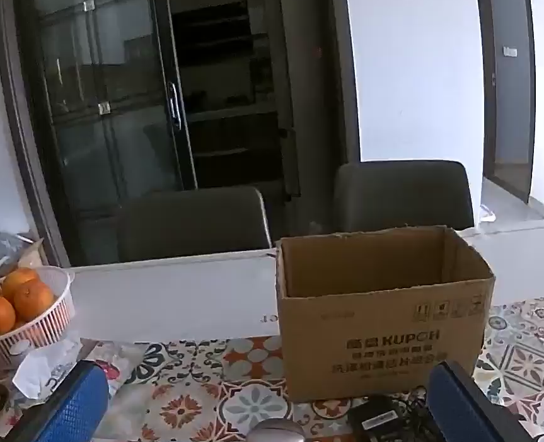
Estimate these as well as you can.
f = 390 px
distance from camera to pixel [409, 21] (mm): 1375
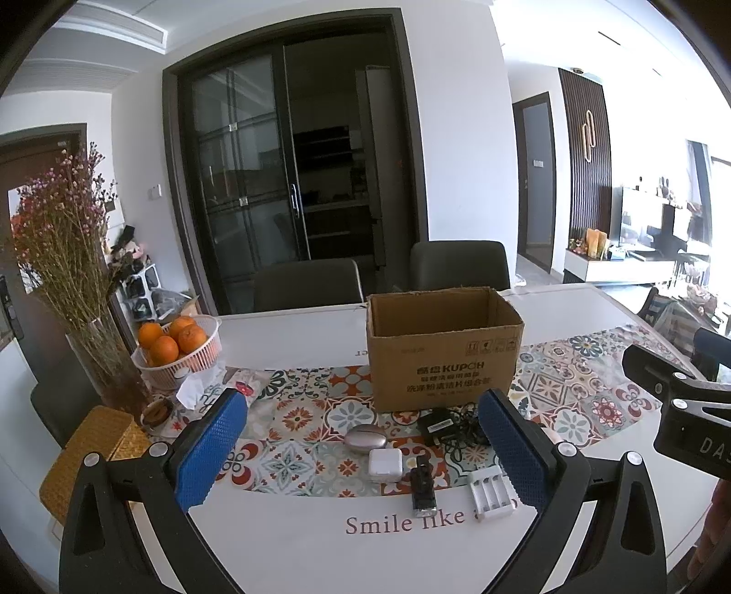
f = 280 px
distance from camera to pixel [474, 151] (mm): 1316
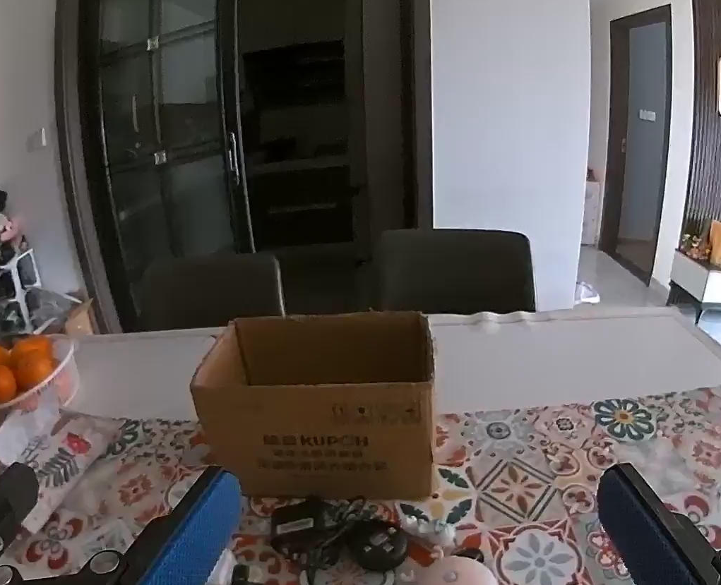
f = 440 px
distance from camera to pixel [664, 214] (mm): 2410
